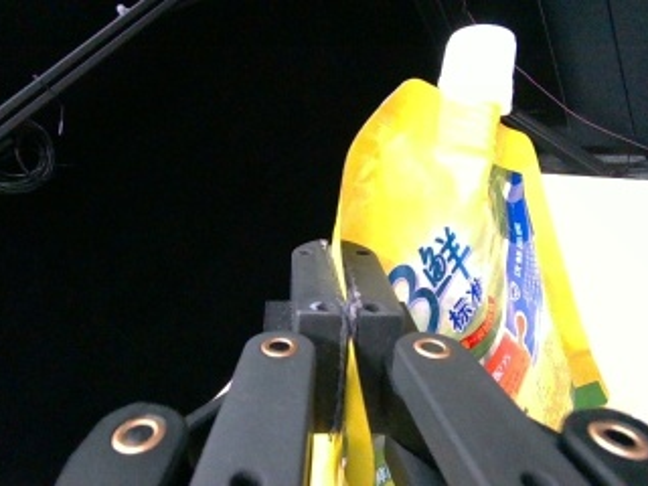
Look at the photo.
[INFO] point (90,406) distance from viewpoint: 916 mm
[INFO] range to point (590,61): 1222 mm
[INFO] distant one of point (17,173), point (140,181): Point (140,181)
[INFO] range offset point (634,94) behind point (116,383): 279 mm
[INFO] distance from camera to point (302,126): 1033 mm
